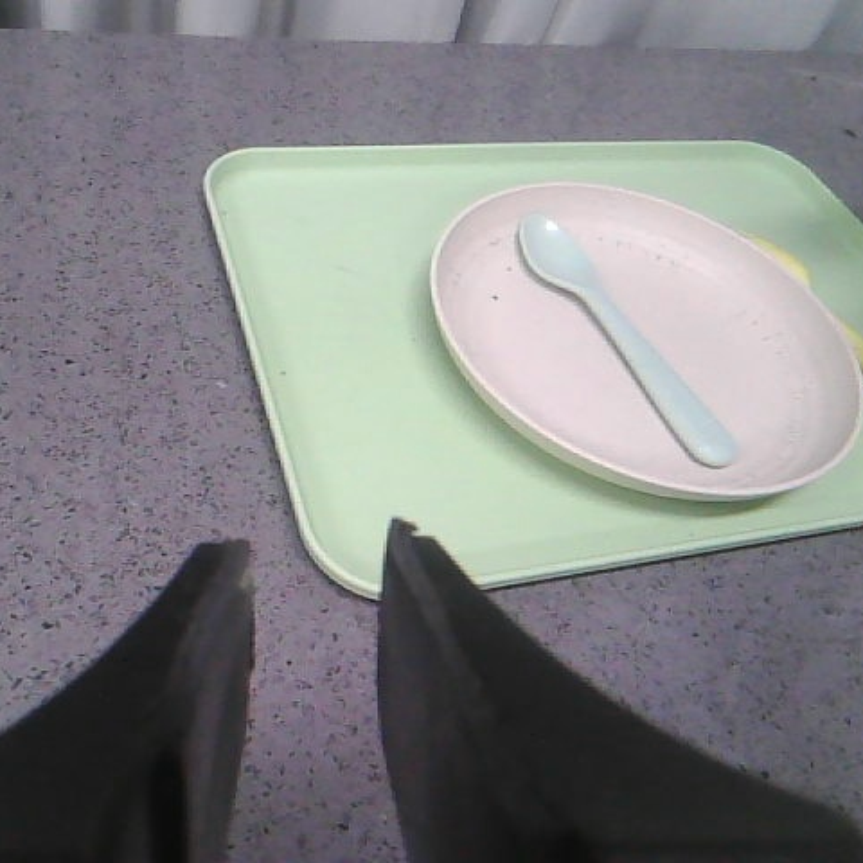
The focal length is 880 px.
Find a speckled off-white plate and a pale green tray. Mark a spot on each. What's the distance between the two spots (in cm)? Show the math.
Speckled off-white plate: pixel (748, 337), depth: about 44.2 cm
Pale green tray: pixel (328, 232), depth: about 45.1 cm
Gap across the image: about 21.6 cm
Depth gap = 45.1 - 44.2 = 0.9 cm
Total distance = sqrt(gap across the image^2 + depth gap^2) = sqrt(21.6^2 + 0.9^2) = 21.6 cm
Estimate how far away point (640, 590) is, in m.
0.341
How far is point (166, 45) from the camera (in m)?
0.551
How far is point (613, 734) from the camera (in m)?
0.071
